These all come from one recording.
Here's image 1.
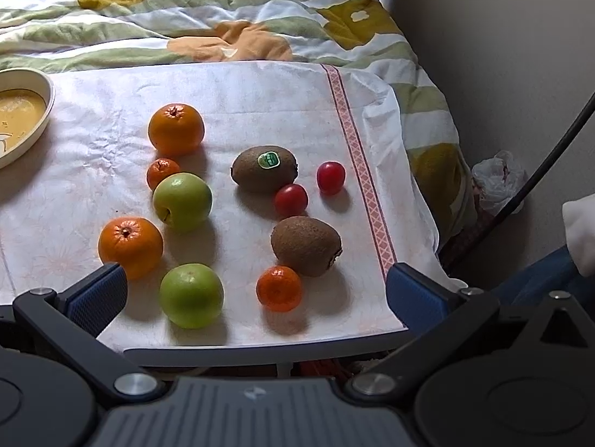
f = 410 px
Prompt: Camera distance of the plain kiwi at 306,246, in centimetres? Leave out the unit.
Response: 34

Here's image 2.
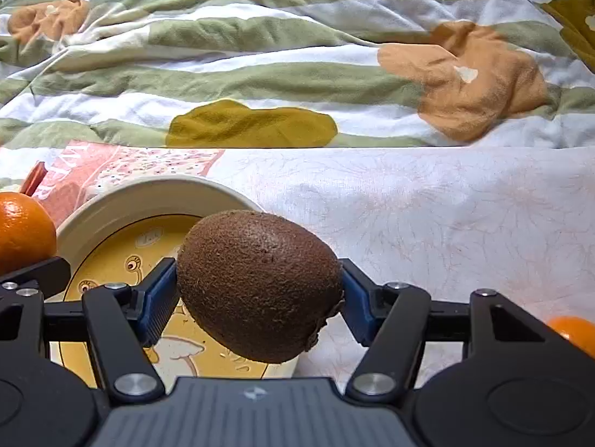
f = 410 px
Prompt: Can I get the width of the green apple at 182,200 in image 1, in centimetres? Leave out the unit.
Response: 5

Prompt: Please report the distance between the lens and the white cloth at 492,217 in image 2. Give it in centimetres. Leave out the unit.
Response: 25

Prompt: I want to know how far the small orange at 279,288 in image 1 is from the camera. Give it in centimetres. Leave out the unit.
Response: 32

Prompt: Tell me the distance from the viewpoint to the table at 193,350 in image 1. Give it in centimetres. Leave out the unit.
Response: 29

